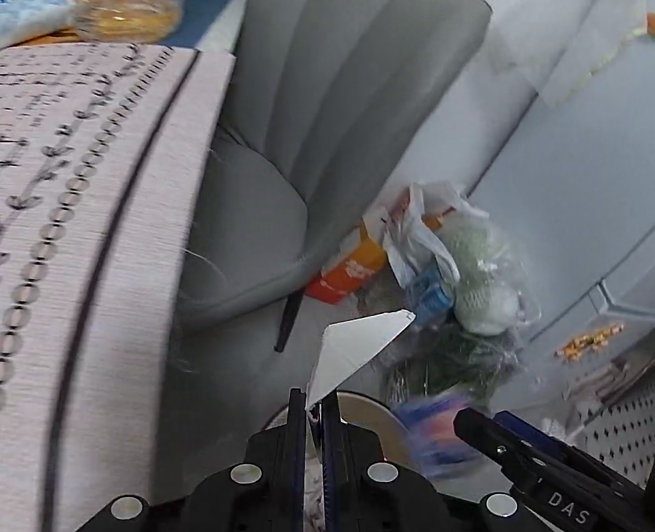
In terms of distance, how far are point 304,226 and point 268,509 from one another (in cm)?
59.3

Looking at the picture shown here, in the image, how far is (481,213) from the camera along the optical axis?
2.901 feet

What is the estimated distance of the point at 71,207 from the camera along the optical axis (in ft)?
0.511

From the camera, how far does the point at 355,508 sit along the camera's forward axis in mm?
68

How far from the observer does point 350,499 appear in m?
0.071

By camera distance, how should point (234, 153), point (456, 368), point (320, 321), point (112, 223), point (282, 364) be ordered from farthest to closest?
point (320, 321) > point (282, 364) > point (456, 368) > point (234, 153) > point (112, 223)

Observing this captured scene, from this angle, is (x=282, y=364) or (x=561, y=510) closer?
(x=561, y=510)

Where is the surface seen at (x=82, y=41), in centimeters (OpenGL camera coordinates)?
(-24.5, 24.0, -28.5)

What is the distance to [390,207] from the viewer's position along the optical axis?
3.600 ft

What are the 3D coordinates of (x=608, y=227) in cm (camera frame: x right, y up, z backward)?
(57.7, 9.4, -63.4)

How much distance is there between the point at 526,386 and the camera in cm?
92.0

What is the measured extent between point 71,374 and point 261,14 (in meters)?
0.711

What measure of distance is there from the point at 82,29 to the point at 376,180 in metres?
0.402

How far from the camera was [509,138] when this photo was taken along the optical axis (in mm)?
954

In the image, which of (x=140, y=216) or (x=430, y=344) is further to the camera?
(x=430, y=344)

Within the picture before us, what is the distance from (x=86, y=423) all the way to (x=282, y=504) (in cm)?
8.0

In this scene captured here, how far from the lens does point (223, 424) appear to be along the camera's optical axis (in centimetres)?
79.9

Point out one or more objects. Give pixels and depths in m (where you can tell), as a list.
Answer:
- round beige trash bin [372, 421]
- white folded paper wrapper [354, 349]: 0.118 m
